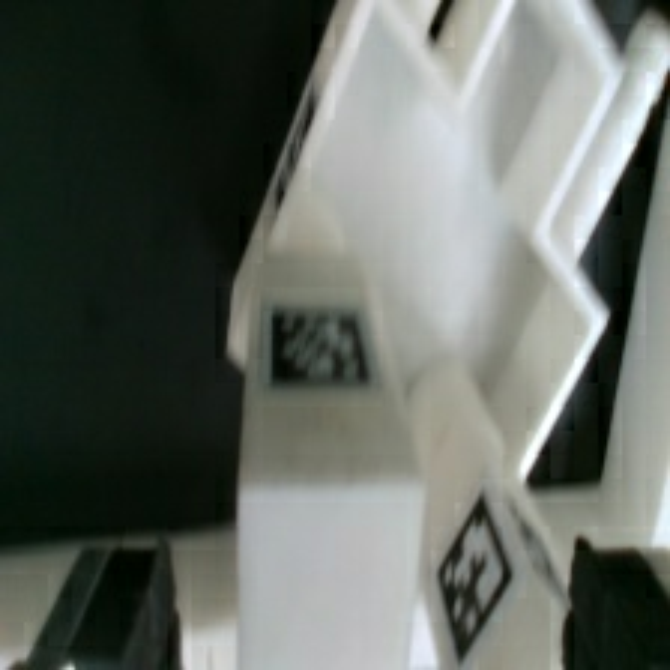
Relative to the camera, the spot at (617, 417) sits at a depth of 200 millimetres.
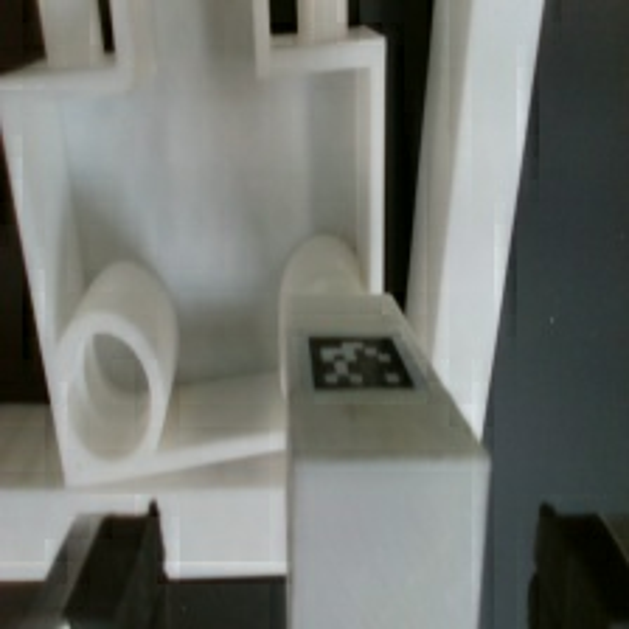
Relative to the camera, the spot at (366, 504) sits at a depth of 67 millimetres.
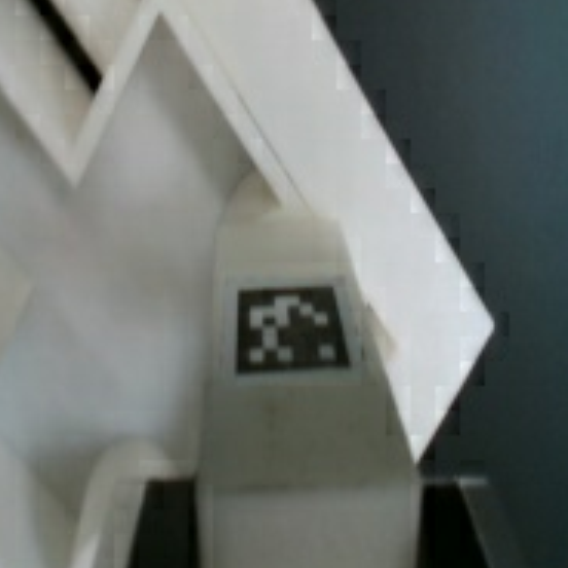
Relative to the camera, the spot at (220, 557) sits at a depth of 67 millimetres.
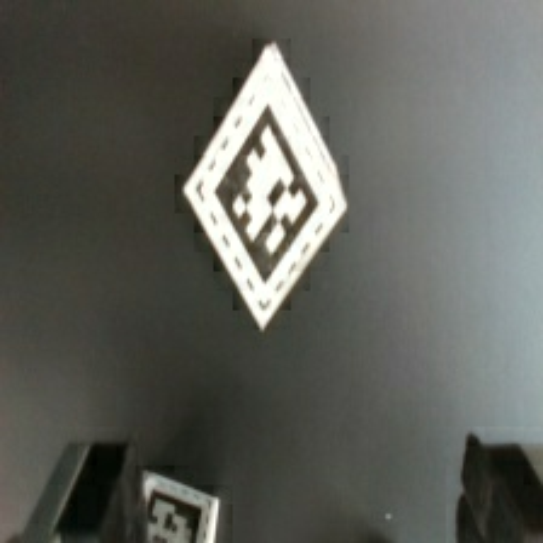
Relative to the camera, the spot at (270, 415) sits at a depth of 147 millimetres.
